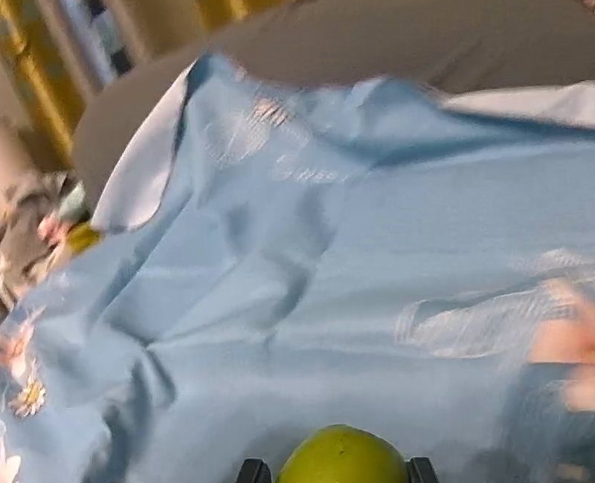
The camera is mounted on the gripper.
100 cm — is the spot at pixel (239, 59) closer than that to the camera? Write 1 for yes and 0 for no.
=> 1
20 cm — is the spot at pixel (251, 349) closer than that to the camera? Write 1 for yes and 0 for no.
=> 0
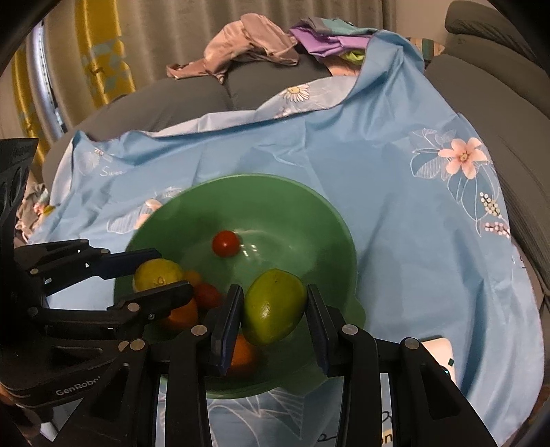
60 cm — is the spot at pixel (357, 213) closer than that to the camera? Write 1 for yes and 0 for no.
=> 1
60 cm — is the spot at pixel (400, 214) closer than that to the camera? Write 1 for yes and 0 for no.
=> 1
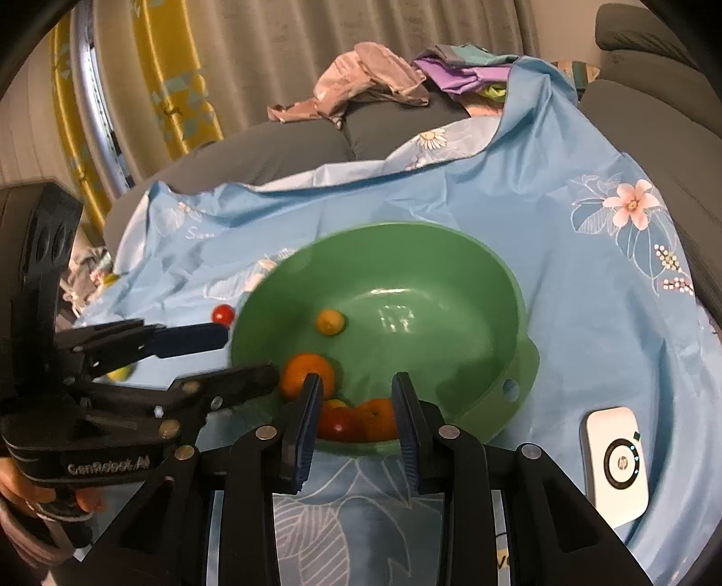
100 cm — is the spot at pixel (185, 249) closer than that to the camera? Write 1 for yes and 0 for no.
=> 1
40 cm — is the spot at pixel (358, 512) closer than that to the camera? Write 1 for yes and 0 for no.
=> 1
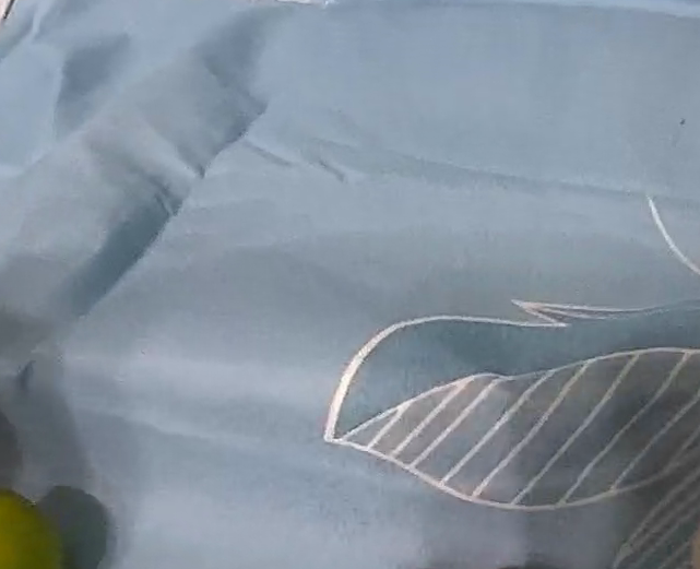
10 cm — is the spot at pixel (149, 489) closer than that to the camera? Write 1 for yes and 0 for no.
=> 0
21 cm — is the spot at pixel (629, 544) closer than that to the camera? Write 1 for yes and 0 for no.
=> 1
